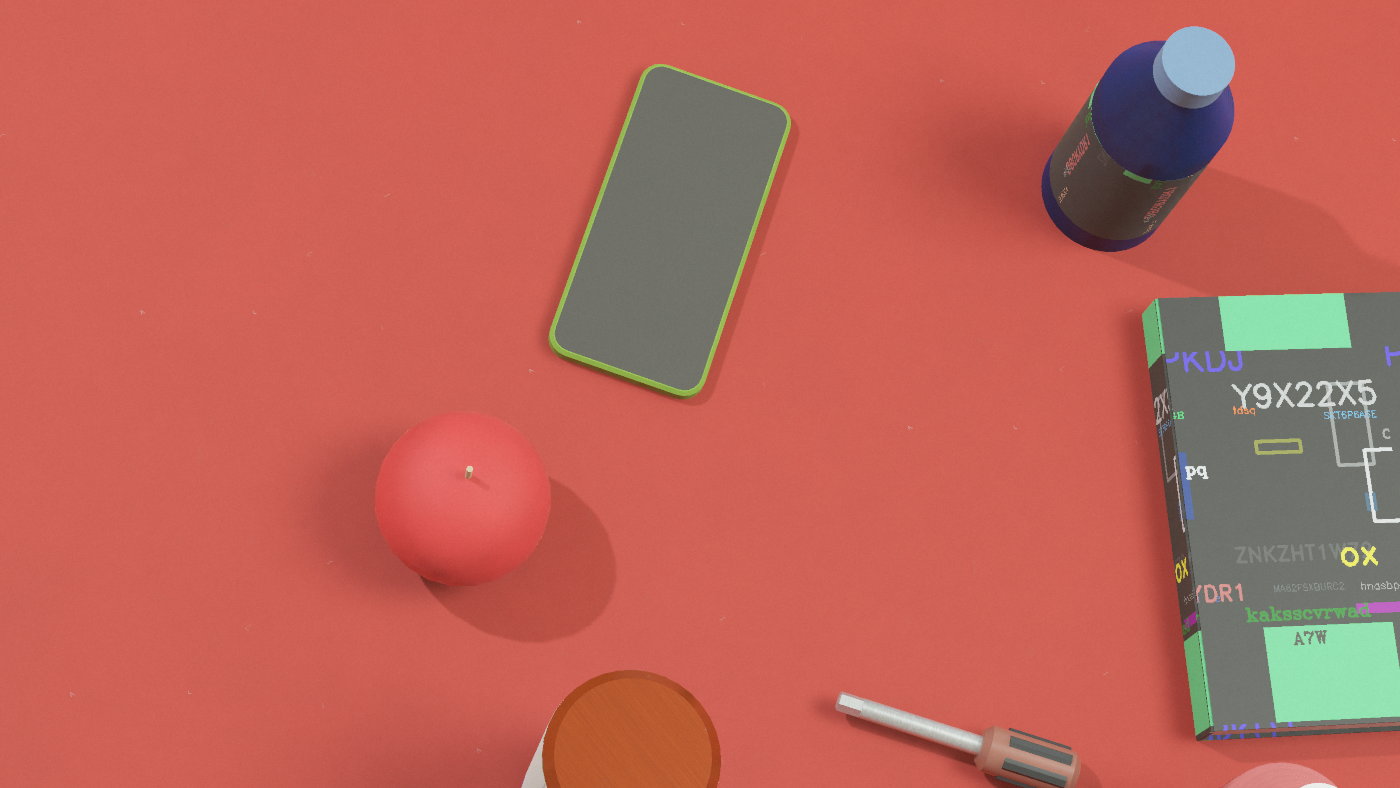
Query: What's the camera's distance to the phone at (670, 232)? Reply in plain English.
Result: About 125 centimetres.
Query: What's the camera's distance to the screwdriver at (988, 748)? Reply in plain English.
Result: About 119 centimetres.
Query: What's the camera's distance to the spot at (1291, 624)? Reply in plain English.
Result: About 122 centimetres.
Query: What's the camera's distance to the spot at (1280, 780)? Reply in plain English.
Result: About 112 centimetres.
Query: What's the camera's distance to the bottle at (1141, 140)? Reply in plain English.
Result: About 119 centimetres.
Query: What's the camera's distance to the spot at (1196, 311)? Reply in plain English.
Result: About 126 centimetres.
